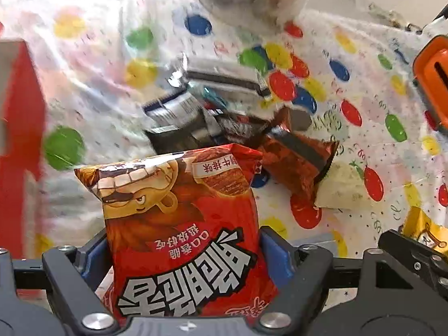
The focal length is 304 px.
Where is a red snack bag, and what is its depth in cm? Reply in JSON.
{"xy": [178, 226], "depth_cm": 12.6}
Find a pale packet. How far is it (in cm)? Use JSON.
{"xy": [340, 186], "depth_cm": 30.4}
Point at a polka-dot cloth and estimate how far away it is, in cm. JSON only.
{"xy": [118, 24], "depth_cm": 39.4}
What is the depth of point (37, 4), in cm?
39.0
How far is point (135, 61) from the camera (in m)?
0.368
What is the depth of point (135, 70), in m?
0.361
